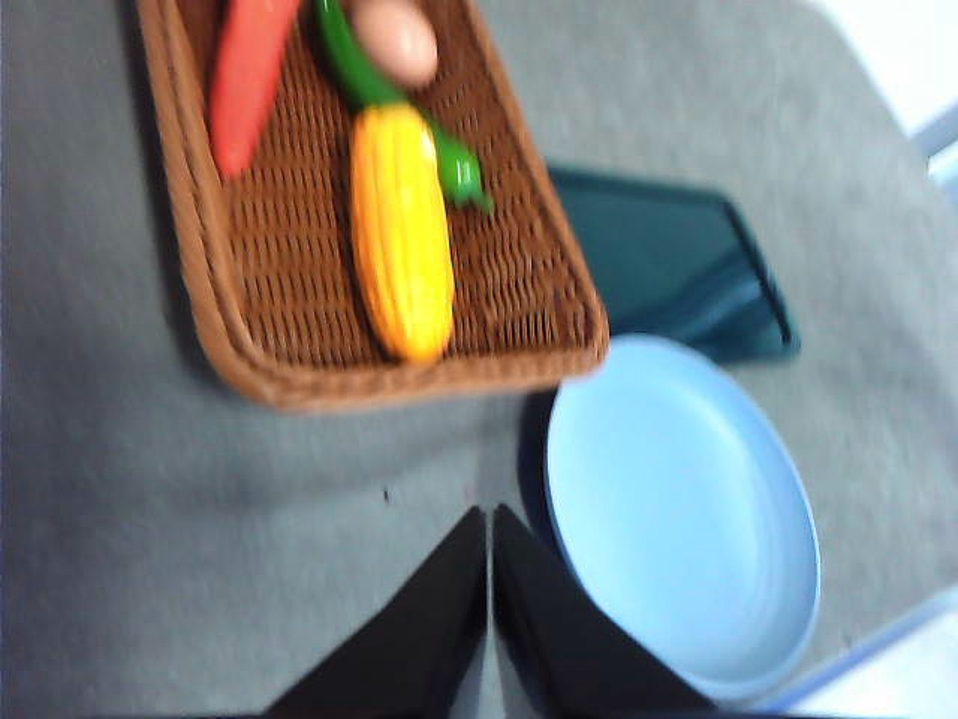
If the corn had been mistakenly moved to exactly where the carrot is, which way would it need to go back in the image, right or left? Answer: Right
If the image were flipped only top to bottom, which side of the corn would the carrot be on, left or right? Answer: Left
